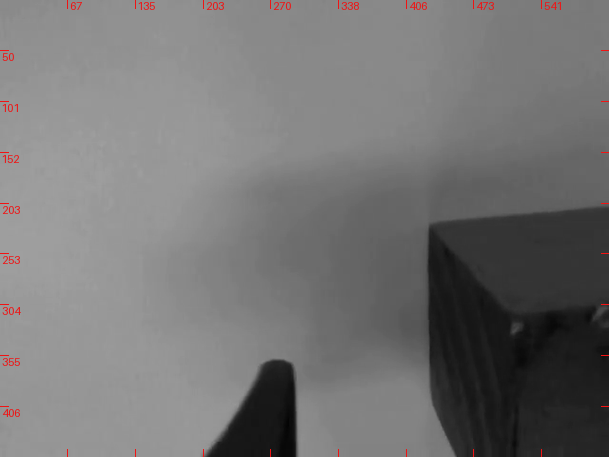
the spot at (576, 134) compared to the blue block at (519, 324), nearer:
the blue block at (519, 324)
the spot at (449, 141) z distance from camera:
131 mm
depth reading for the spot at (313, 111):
126 mm
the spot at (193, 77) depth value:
121 mm
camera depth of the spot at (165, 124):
123 mm
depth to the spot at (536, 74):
128 mm
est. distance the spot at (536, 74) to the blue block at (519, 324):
64 mm
